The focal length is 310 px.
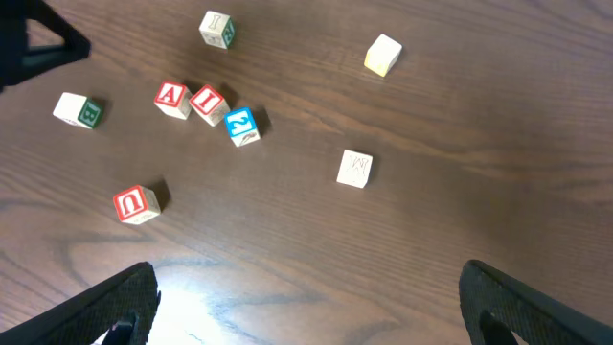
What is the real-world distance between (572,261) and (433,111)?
213 millimetres

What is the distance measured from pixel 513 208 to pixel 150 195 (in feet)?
1.308

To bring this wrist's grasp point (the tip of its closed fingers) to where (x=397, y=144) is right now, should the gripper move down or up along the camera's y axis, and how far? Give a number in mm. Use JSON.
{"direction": "up", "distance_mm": 66}

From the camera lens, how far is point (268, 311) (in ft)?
1.039

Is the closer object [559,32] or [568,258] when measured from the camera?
[568,258]

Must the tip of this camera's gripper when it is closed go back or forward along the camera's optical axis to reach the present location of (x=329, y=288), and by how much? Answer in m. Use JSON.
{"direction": "forward", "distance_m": 0.226}

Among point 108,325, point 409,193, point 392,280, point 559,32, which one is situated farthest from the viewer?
point 559,32

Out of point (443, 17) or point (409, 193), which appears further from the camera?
point (443, 17)

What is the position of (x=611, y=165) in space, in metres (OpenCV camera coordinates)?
(0.347, -0.006, 0.347)

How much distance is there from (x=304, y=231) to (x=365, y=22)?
0.929 feet

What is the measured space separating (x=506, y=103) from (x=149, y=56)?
452mm

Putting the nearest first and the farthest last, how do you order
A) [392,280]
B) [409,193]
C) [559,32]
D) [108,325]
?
[108,325]
[392,280]
[409,193]
[559,32]

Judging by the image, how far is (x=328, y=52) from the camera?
0.398m

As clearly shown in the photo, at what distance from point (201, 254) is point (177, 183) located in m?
0.086

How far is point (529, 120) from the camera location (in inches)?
14.37

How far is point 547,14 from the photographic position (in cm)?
40.4

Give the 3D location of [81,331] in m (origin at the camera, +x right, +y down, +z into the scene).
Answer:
(-0.050, 0.036, 0.070)

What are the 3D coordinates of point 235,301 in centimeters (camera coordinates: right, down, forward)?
(-7.1, 13.5, 32.1)

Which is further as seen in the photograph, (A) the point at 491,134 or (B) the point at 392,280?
(A) the point at 491,134

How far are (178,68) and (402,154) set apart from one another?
0.985 ft

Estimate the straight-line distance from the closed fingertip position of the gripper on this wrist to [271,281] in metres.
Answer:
0.246

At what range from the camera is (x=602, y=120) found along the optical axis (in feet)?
1.187

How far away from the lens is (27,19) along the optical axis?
0.184m

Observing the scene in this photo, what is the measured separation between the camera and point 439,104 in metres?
0.373

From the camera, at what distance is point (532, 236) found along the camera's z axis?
329mm

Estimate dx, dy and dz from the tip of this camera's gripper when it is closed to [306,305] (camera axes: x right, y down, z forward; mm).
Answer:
(4, 103, 223)

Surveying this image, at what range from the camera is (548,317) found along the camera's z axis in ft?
0.199
